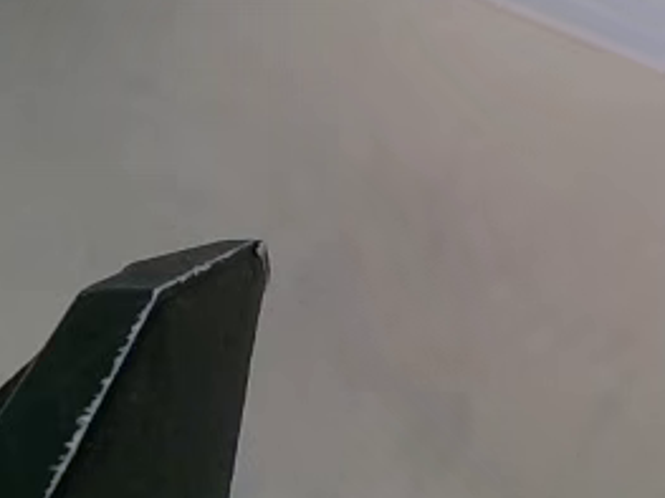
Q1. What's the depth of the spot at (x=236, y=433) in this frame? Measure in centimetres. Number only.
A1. 9.9

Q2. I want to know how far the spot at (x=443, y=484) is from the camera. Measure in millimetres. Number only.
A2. 175

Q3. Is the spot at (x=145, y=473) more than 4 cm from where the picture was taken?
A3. Yes

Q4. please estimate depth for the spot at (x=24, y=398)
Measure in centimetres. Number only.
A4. 7.0

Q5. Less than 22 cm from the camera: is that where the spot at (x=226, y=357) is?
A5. Yes

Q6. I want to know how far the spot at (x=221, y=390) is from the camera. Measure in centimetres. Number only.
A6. 9.3

